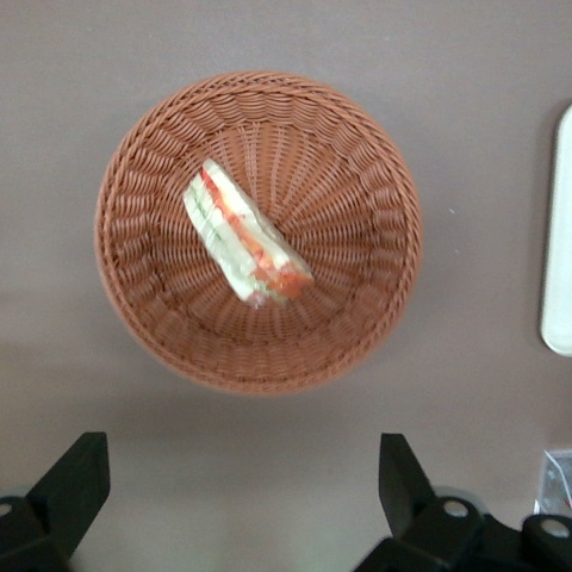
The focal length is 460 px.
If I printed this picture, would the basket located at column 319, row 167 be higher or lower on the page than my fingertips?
higher
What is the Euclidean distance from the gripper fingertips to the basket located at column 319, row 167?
32.5 cm
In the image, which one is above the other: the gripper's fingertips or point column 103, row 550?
the gripper's fingertips
